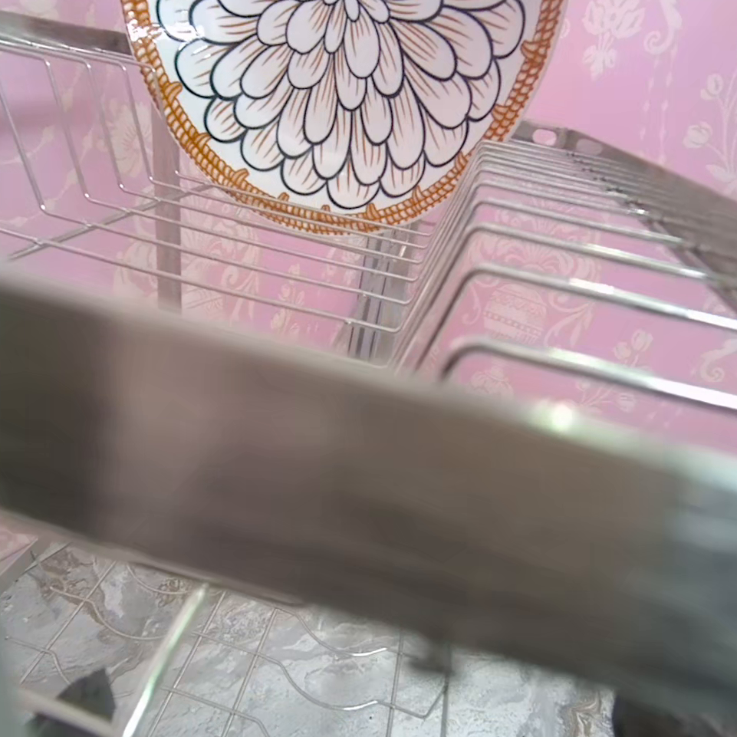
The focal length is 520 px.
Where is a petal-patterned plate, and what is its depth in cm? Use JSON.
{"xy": [335, 72], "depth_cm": 30.5}
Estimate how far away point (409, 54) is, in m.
0.285
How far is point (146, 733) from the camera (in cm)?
31.3
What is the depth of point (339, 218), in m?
0.327
